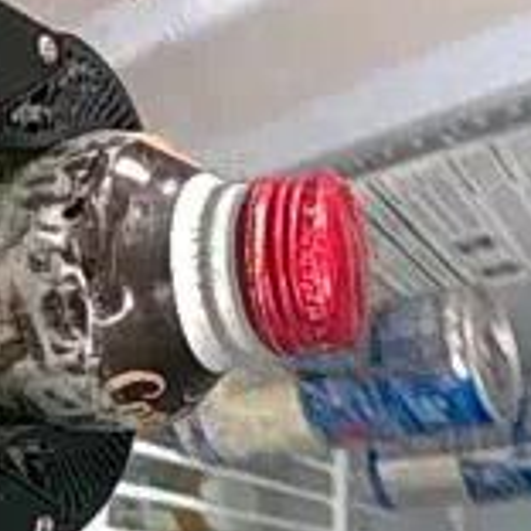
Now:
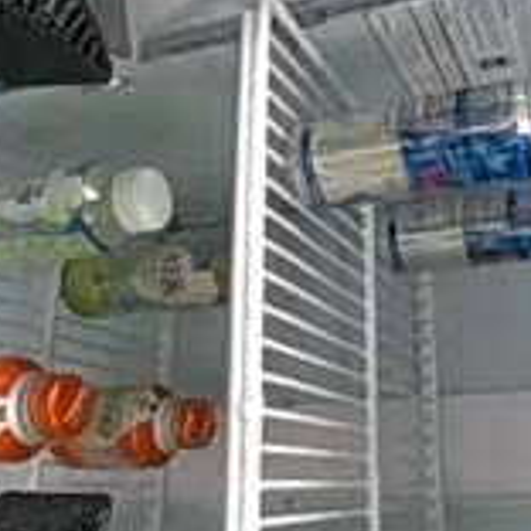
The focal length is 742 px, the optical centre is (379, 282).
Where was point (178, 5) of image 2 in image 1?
hidden
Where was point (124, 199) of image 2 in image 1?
hidden
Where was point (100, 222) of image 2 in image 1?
out of view
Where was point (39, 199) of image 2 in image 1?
out of view
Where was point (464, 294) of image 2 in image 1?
[504, 511]
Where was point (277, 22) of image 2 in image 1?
hidden
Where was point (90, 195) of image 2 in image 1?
out of view
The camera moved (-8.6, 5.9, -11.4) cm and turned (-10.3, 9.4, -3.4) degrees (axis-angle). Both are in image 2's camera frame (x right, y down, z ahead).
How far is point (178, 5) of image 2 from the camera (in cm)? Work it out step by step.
Same point in image 1: hidden, so can't triangulate
Estimated depth ≈ 43.1 cm
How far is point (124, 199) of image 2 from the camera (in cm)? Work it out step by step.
Same point in image 1: hidden, so can't triangulate
Estimated depth ≈ 44.4 cm
